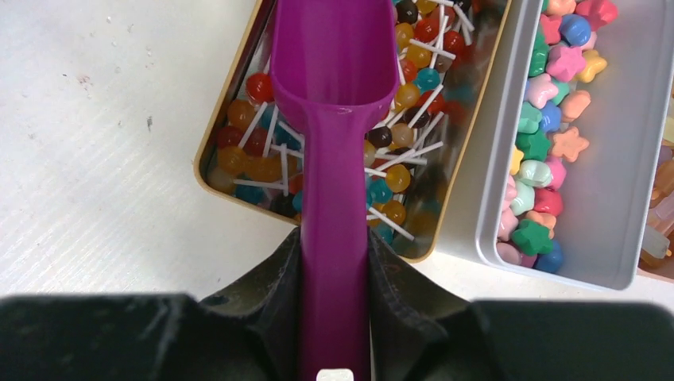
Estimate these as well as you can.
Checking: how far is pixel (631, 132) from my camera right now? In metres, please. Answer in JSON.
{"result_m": 0.208}
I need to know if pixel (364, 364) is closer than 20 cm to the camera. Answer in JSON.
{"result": true}
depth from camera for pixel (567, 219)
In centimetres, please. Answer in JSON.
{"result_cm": 23.2}
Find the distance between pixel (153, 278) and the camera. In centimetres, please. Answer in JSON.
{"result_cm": 17.7}
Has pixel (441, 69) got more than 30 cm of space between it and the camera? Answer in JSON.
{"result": false}
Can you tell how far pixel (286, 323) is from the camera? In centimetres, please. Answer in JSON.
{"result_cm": 8.3}
